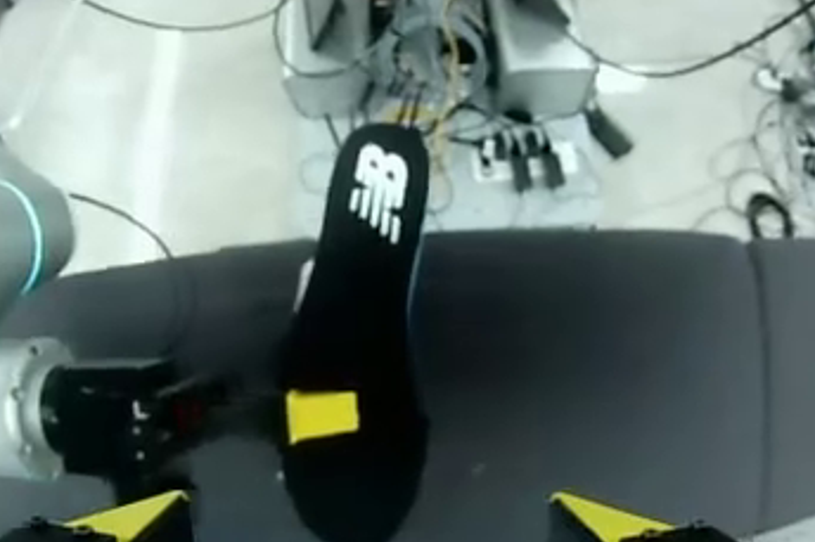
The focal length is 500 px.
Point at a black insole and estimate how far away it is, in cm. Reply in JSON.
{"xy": [354, 484], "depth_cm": 27.8}
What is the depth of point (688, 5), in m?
1.303
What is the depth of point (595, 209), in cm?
118.7
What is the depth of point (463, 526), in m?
0.516
